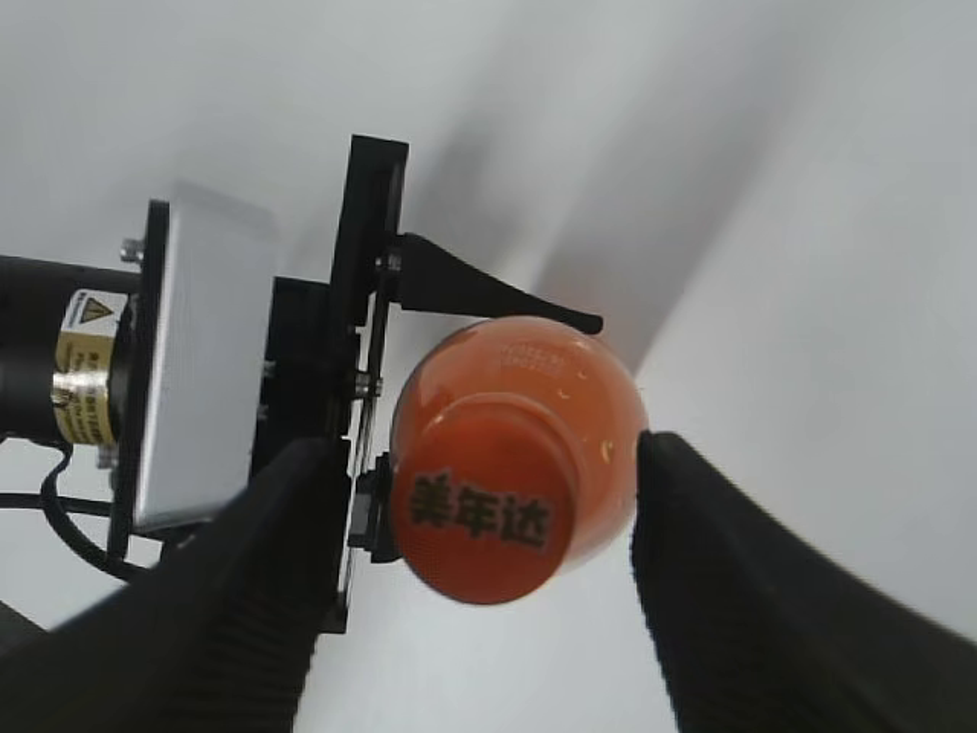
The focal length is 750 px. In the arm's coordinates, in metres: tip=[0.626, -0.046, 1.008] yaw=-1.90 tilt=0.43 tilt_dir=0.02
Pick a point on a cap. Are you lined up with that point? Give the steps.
Cap: at (486, 516)
Going straight down, the gripper lands at: (484, 495)
Offset right in the picture ~ 0.001 m
Offset up in the picture ~ -0.002 m
Picture right, in the arm's axes = (cos(yaw), sin(yaw)) = (cos(-1.90), sin(-1.90)) = (-0.323, -0.946)
Picture up, in the arm's axes = (-sin(yaw), cos(yaw)) = (0.946, -0.323)
Move = offset right * picture right + offset up * picture up = 0.001 * (-0.323, -0.946) + (-0.002) * (0.946, -0.323) = (-0.002, 0.000) m
New position = tip + move = (0.626, -0.046) + (-0.002, 0.000) = (0.624, -0.046) m
Distance to move = sqrt((-0.002)**2 + 0.000**2) = 0.002 m
Lined up (within 0.02 m)? 0.002 < 0.02, so yes
